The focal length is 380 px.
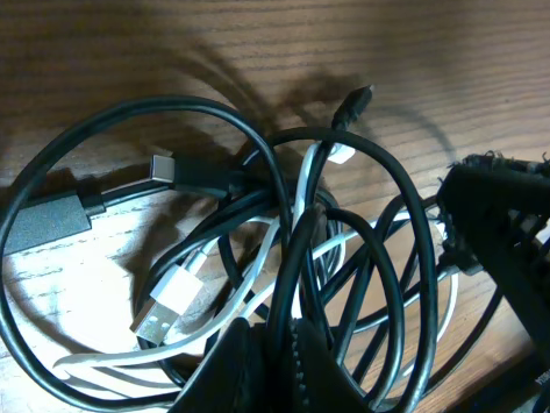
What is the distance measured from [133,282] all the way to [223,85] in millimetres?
80

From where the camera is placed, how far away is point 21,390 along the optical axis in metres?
0.134

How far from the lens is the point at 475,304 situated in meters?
0.280

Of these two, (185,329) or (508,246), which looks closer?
(508,246)

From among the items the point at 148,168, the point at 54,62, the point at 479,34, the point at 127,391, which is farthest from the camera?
the point at 479,34

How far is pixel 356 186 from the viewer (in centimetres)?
18.1

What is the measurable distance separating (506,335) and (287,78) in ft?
1.026

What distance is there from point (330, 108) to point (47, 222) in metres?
0.113

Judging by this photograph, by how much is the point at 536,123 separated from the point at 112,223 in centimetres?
25.6

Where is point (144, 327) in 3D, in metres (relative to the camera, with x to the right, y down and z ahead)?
(-0.047, 0.044, 0.135)

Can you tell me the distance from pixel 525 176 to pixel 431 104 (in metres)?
0.092

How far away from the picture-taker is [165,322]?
13.8 cm

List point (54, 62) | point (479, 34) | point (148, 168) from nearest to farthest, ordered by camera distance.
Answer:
point (54, 62) → point (148, 168) → point (479, 34)

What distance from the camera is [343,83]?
158mm

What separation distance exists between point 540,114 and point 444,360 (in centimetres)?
18.4

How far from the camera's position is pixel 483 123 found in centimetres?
21.4

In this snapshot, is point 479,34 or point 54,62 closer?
point 54,62

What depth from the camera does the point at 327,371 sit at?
66 millimetres

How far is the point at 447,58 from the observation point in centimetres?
18.3

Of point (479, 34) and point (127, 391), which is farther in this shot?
point (479, 34)

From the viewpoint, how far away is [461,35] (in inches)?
7.15

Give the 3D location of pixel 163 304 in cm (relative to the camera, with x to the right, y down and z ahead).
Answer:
(-4.0, 3.5, 13.5)

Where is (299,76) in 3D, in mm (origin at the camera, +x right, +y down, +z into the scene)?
(9, -51, 147)
